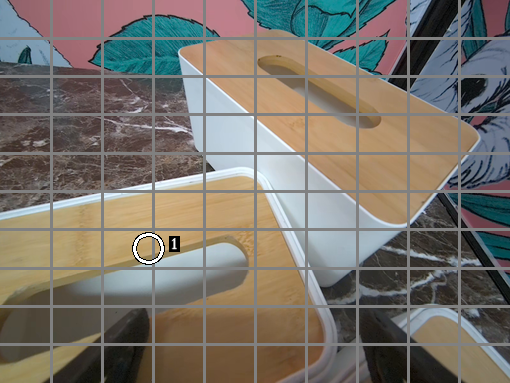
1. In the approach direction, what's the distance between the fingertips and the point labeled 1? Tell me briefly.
3 centimeters in the pointing direction.
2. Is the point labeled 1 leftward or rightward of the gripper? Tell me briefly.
My answer: left.
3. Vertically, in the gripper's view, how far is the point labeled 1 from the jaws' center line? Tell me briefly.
Moving 1 centimeter up aligns it.
